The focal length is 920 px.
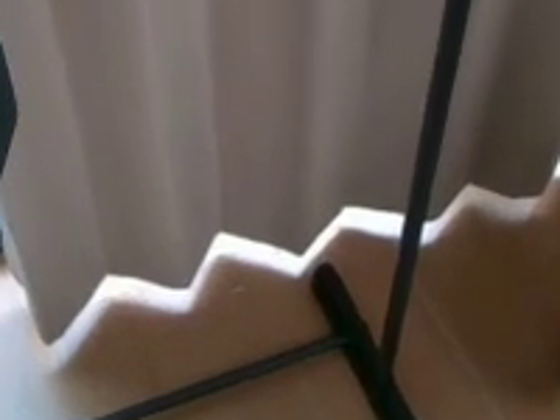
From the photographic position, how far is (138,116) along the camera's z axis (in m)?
1.065

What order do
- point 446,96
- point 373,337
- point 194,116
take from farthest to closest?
point 373,337 > point 194,116 > point 446,96

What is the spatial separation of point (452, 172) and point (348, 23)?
1.297ft

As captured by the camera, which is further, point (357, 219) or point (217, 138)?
point (357, 219)

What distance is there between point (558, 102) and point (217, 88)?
0.534 metres

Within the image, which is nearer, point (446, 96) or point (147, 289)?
point (446, 96)

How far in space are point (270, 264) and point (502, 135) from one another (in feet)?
1.356

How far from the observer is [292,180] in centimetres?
129.9

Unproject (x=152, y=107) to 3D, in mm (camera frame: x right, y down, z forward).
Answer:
(-148, -121, 1060)

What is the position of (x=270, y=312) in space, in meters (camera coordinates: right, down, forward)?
(-0.014, 0.149, 1.407)

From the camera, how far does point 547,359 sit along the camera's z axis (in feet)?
4.570

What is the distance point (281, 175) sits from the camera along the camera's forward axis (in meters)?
1.293

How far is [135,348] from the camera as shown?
1.355 metres

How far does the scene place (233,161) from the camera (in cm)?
127.2

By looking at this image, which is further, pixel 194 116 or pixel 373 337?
pixel 373 337

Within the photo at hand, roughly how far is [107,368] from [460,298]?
0.542m

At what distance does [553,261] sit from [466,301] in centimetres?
16.9

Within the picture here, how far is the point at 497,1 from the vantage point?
114.0 centimetres

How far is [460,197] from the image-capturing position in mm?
1552

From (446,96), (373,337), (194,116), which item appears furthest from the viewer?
(373,337)

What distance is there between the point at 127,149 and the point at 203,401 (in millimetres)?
403

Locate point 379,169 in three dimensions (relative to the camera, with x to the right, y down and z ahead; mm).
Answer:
(152, -66, 1405)

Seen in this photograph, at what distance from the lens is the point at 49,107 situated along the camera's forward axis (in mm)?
1008
